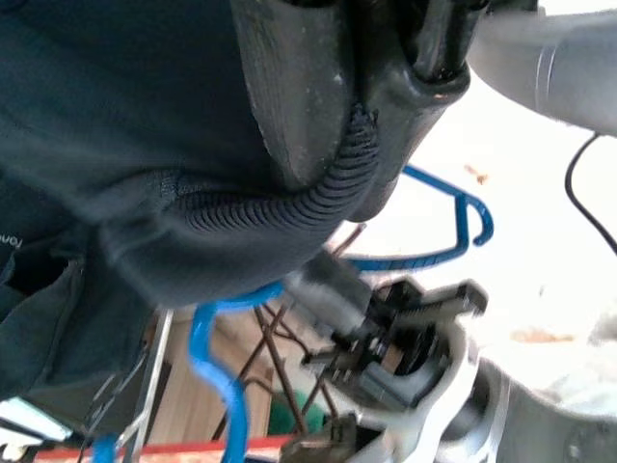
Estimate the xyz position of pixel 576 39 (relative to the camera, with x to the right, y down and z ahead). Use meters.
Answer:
(0.199, -0.148, 0.287)

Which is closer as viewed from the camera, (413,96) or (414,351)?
(413,96)

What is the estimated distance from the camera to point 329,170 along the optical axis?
0.065 metres

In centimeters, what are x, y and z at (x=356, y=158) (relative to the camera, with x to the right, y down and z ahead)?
(0.7, -1.2, 6.2)

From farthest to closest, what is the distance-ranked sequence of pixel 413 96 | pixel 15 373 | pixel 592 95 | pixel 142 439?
pixel 142 439, pixel 15 373, pixel 592 95, pixel 413 96

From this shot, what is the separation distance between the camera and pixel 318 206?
6.9 cm

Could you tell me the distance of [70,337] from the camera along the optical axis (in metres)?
0.551

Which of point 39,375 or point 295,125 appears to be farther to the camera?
point 39,375

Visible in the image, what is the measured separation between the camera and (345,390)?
0.178m

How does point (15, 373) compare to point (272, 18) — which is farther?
point (15, 373)

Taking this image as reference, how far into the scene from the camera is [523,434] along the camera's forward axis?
19.2 cm

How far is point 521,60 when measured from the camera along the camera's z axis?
13.07 inches

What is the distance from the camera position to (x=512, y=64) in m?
0.341

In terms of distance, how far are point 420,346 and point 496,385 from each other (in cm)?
5.6

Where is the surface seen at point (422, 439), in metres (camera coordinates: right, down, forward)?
(0.047, 0.084, 0.159)

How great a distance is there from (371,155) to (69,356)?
0.620 meters

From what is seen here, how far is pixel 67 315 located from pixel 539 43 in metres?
0.654

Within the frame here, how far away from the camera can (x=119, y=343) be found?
575mm

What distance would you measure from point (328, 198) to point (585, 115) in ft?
1.050

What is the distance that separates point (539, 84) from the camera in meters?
0.320

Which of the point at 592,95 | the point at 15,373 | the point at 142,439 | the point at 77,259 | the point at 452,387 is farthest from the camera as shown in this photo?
the point at 142,439

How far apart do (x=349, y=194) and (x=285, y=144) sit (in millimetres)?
14
